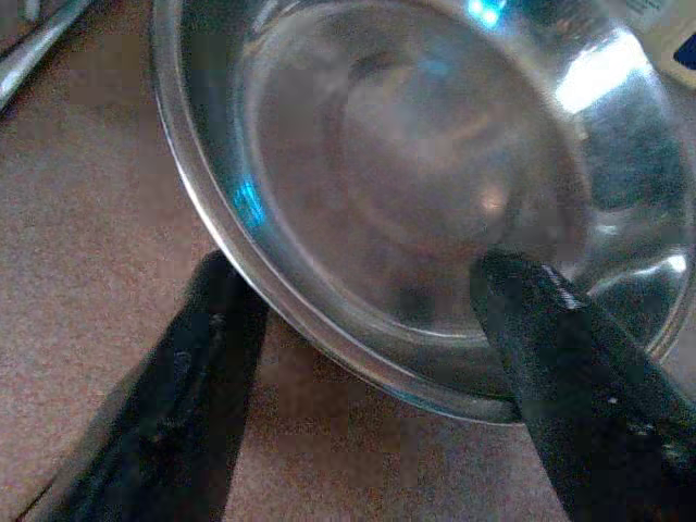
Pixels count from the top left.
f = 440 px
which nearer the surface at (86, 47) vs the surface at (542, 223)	surface at (86, 47)
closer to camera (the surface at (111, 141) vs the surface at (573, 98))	surface at (111, 141)
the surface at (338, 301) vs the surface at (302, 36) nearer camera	surface at (338, 301)
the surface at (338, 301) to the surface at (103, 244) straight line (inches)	2.3
